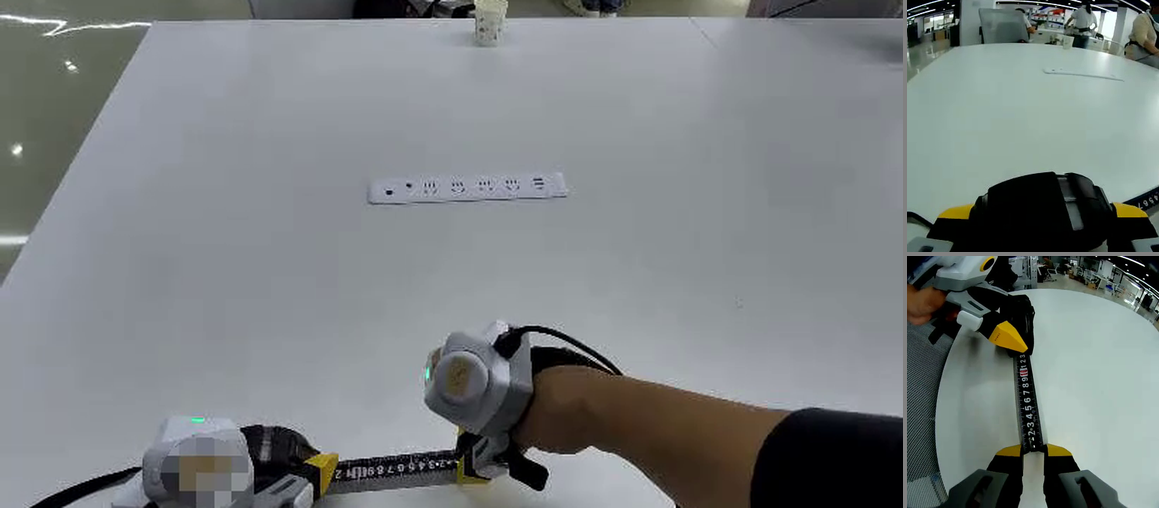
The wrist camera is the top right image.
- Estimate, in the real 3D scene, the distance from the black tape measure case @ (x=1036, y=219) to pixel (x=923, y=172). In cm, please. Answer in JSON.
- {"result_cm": 17.3}
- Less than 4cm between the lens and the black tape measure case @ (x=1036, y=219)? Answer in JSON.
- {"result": false}
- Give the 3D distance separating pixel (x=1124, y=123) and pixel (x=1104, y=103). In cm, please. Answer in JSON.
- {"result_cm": 7.6}
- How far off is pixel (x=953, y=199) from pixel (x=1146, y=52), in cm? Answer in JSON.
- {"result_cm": 163.6}
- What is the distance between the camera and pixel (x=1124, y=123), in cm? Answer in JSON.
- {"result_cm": 27.9}
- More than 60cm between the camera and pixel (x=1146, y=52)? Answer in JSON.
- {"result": true}
